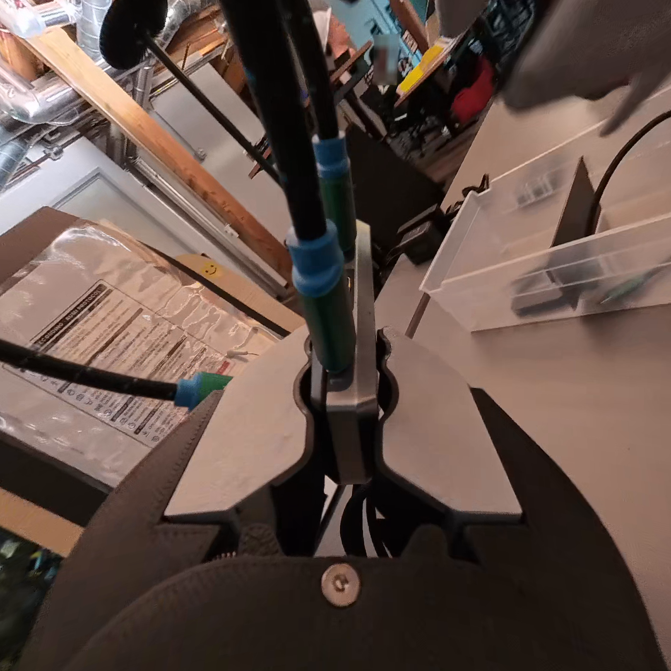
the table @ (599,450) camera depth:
25 centimeters.
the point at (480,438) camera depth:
8 centimeters.
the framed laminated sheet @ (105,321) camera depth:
39 centimeters.
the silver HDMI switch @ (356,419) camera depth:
8 centimeters.
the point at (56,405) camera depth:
35 centimeters.
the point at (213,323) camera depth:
43 centimeters.
